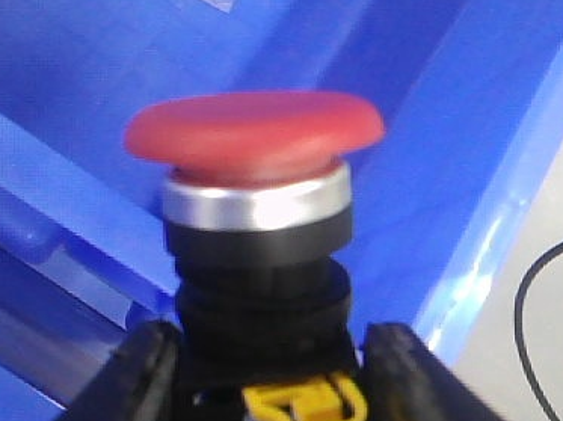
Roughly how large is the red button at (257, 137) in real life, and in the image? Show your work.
Real size ≈ 4.0 cm
Edge pixels: (125, 145), (382, 131)
Size in the image = sqrt((382 - 125)^2 + (145 - 131)^2) = 257 px
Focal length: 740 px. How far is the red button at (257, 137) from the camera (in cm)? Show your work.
Distance from the camera = focal length * real size / size in the image = 740 * 4.0 / 257 = 11.5 cm
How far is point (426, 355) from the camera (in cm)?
11.0
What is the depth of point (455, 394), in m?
0.099
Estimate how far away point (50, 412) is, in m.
0.186
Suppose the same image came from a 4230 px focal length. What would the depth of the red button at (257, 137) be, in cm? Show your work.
Distance from the camera = focal length * real size / size in the image = 4230 * 4.0 / 257 = 65.8 cm
